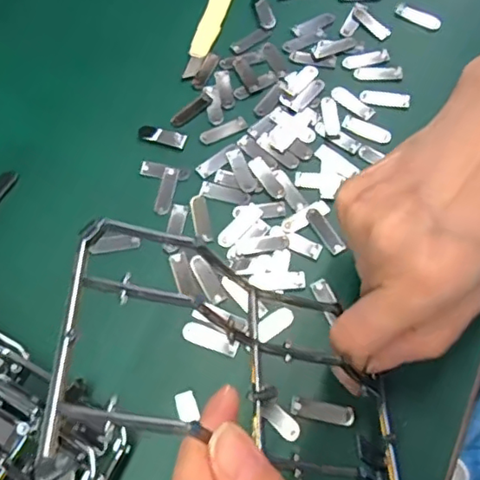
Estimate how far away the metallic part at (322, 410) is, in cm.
26.1
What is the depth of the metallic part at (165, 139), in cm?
33.1
